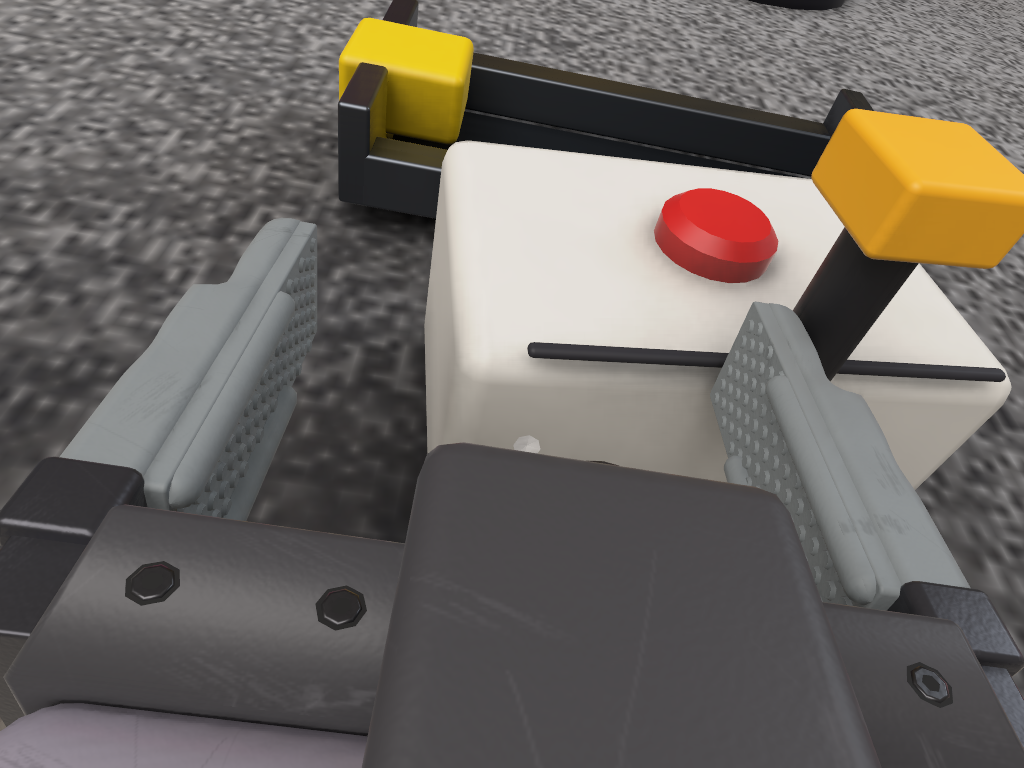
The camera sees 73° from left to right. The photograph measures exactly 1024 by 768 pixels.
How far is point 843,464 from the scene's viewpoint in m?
0.114

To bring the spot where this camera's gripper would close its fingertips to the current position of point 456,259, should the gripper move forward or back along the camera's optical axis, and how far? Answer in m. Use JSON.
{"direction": "forward", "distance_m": 0.034}

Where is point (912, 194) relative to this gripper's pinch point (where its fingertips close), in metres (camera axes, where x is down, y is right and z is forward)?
(-0.016, 0.063, -0.043)

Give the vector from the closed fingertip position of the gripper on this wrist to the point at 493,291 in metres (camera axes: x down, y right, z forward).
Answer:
(-0.008, -0.009, 0.021)

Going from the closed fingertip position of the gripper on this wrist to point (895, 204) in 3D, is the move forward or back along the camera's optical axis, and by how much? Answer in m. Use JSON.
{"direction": "back", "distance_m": 0.040}

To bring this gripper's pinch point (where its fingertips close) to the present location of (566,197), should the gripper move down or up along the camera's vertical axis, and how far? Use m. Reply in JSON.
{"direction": "up", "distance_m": 0.043}

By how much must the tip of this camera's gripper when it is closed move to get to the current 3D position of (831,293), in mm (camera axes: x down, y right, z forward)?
(-3, 63, -14)

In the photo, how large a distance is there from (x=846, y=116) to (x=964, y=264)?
0.115 feet

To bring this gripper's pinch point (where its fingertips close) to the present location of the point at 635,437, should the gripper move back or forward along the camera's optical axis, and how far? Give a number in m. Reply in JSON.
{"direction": "forward", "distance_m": 0.031}

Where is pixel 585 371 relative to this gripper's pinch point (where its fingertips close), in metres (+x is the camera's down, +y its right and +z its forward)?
(0.013, 0.014, 0.012)

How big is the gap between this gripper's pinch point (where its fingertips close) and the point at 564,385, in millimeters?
22

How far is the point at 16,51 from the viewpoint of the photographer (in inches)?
15.60

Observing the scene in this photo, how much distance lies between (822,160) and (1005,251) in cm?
3.7

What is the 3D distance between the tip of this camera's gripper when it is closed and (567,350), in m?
0.012

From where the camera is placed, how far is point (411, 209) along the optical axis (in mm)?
327

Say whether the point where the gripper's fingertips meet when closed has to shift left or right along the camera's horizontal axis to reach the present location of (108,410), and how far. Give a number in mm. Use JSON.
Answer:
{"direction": "left", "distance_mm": 59}

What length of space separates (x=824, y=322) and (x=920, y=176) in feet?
0.128

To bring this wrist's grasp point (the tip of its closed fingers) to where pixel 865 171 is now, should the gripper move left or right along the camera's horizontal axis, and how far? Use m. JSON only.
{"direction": "right", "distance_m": 0.060}

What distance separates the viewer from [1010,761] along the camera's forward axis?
67 millimetres

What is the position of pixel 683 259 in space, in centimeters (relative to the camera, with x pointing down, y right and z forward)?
(-3.6, 5.0, 20.0)
